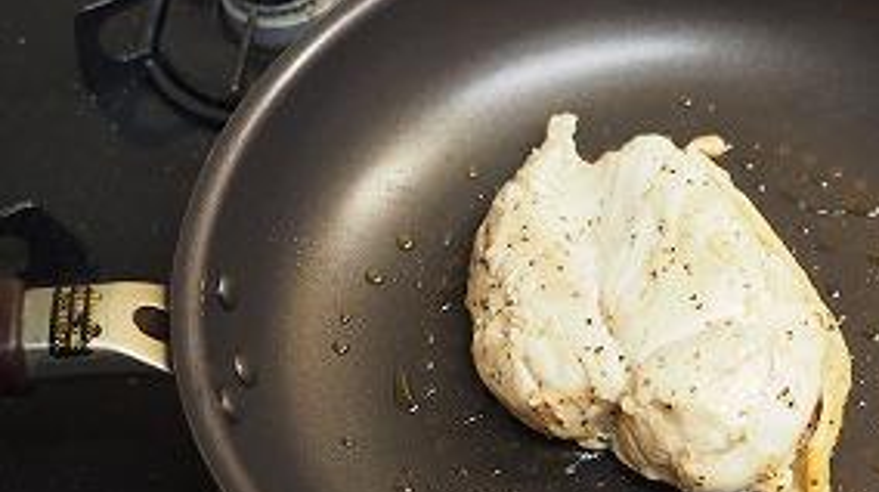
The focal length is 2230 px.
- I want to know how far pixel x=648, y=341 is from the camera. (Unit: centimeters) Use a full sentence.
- Pixel x=648, y=341 sits 65.6 cm from the camera.
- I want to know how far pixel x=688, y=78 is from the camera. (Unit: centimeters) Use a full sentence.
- Pixel x=688, y=78 sits 75.6 cm from the camera.
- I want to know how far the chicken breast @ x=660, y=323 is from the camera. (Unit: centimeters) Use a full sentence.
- The chicken breast @ x=660, y=323 sits 65.8 cm from the camera.
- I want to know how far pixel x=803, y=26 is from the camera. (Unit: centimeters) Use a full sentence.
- Pixel x=803, y=26 sits 75.1 cm from the camera.
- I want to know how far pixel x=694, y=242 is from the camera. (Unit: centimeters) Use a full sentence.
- Pixel x=694, y=242 sits 67.0 cm from the camera.
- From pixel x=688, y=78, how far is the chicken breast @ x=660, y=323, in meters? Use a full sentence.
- The Euclidean distance from pixel x=688, y=78 to the chicken breast @ x=660, y=323 measures 0.128 m.
